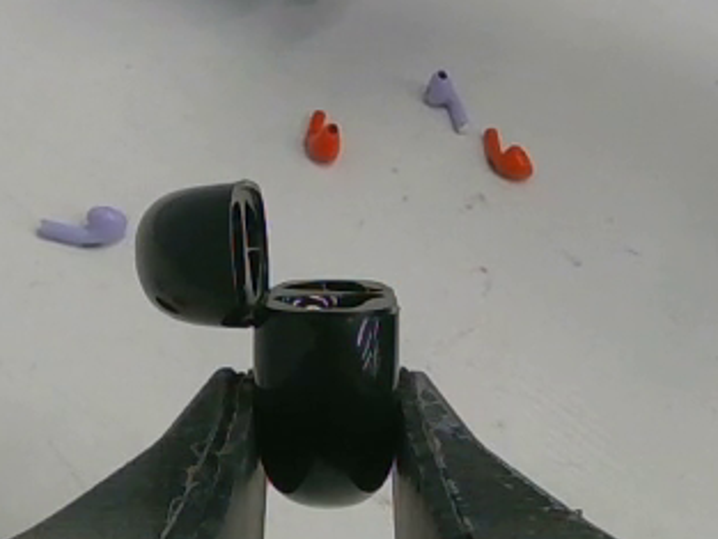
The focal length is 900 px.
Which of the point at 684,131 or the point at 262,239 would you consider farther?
the point at 684,131

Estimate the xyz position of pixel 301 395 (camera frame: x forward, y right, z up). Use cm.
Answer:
(11.7, -0.8, -1.7)

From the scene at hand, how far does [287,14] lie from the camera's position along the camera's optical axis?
45.9cm

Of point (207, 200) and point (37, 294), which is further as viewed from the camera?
point (37, 294)

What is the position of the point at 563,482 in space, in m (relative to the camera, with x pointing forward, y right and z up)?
(0.313, 0.071, -0.074)

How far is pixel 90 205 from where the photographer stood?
0.35m

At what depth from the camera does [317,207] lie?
0.38 m

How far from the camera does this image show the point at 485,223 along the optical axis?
15.25 inches

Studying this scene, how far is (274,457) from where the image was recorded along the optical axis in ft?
0.40

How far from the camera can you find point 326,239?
36.4 cm

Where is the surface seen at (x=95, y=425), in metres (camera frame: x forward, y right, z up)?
(0.292, -0.087, -0.051)

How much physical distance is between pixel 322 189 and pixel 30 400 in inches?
5.91

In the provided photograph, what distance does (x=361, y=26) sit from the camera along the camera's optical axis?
46.5 centimetres

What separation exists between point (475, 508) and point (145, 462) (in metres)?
0.04

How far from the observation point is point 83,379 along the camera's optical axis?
303 mm

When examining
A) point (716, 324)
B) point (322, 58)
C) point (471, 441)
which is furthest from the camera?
point (322, 58)

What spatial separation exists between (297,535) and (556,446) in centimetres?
10.0

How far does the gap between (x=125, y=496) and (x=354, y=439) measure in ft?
0.12

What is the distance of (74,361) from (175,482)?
22.6 cm

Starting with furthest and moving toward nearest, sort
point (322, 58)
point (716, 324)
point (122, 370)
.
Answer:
point (322, 58) → point (716, 324) → point (122, 370)

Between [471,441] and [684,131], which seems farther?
[684,131]

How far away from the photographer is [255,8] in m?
0.46
